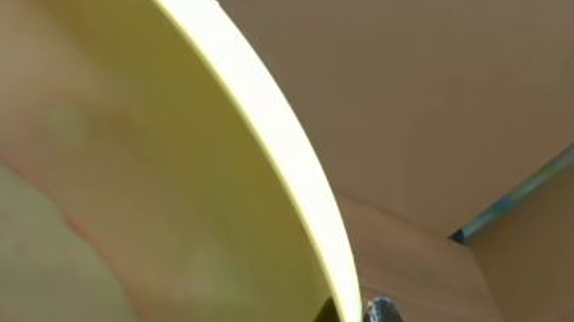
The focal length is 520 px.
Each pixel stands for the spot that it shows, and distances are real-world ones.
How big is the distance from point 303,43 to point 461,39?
0.209m

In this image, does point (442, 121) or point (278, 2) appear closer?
point (278, 2)

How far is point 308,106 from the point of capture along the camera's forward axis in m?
0.677

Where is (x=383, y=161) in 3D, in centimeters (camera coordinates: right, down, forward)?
(14.7, 0.1, 77.2)

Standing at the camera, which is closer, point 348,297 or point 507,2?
point 348,297

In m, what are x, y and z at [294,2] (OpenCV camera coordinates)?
(0.009, -0.177, 0.574)

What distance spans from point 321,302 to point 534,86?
725 mm

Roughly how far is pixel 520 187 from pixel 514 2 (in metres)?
0.377

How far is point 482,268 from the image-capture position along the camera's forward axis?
0.877m

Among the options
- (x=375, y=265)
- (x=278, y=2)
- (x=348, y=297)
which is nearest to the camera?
(x=348, y=297)

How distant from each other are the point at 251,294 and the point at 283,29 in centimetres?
51.1

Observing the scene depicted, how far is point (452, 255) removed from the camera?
87.5cm

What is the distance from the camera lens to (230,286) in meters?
0.120

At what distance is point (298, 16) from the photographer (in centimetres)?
58.7

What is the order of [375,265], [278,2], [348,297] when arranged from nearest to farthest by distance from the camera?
[348,297], [278,2], [375,265]

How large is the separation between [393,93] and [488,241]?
0.375 metres

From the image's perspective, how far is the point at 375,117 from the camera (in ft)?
2.327

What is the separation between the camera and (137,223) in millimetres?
129

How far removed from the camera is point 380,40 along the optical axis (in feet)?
2.054

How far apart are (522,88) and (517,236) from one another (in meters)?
0.275

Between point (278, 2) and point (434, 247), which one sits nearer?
point (278, 2)

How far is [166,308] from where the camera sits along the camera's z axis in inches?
5.33

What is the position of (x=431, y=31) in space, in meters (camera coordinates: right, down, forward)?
(0.182, -0.163, 0.625)
